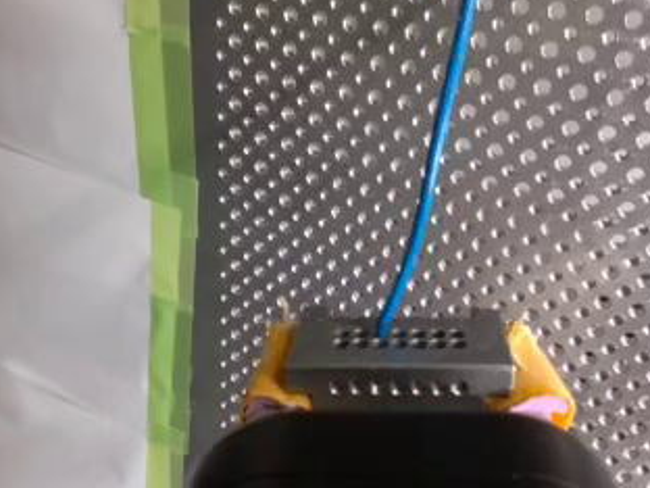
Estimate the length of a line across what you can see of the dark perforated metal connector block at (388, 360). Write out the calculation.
Physical size ≈ 4.1 cm
Edge pixels: (288, 360), (511, 360)
Apparent size = 511 - 288 = 223 px
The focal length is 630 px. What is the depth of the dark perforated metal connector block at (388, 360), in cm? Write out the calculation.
Depth = focal length · physical size / apparent size = 630 · 4.1 / 223 = 11.6 cm
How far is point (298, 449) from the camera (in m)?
0.078
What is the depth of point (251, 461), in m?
0.079
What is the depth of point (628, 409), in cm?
40.8
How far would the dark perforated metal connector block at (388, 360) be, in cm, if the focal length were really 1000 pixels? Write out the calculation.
Depth = focal length · physical size / apparent size = 1000 · 4.1 / 223 = 18.4 cm
